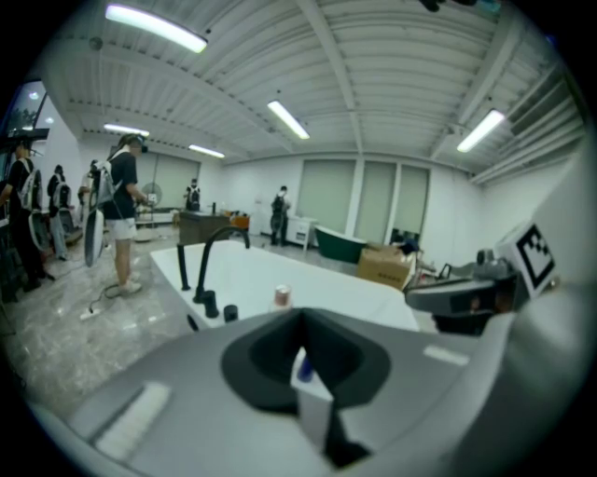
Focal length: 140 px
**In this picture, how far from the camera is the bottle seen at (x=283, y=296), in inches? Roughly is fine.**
The bottle seen at (x=283, y=296) sits about 9 inches away.

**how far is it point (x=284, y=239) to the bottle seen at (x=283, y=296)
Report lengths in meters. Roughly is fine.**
~3.42 meters

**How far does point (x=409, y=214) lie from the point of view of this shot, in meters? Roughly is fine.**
I'd estimate 2.79 meters.

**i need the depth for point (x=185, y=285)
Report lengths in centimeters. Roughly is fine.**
Roughly 45 centimeters from the viewpoint.

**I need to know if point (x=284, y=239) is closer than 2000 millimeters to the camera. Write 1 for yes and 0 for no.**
0

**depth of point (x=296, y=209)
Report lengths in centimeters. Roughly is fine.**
Point (x=296, y=209) sits about 396 centimeters away.

